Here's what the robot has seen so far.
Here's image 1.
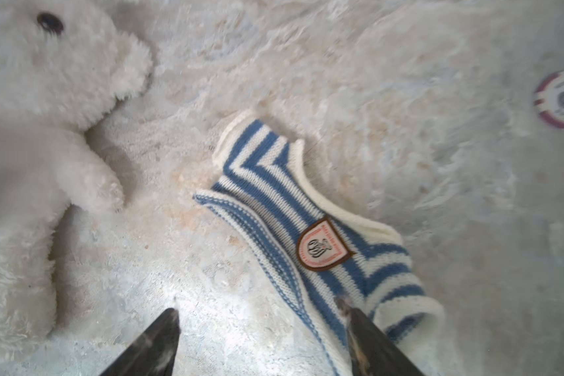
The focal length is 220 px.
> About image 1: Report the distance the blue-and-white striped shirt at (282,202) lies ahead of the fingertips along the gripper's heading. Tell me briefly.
94 mm.
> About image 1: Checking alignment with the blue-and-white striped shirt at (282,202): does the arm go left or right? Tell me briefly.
Looks like right.
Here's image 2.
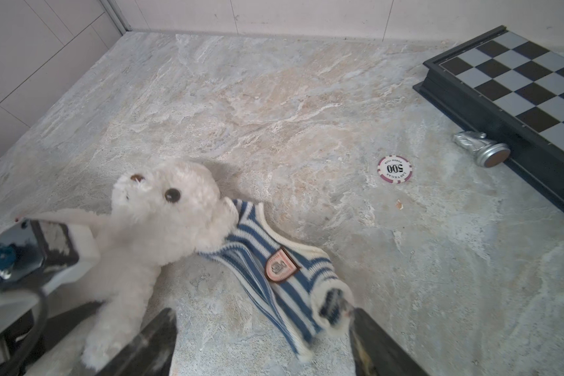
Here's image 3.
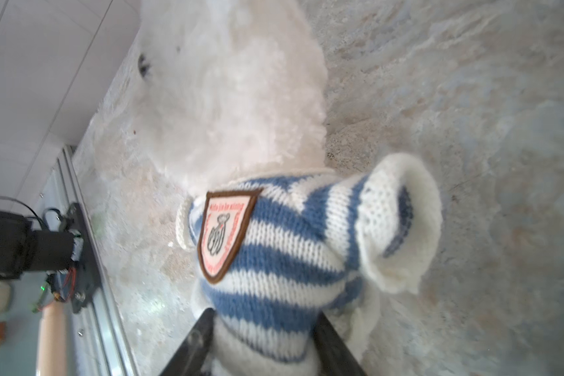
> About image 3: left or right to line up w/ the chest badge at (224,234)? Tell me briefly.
Hmm, left.
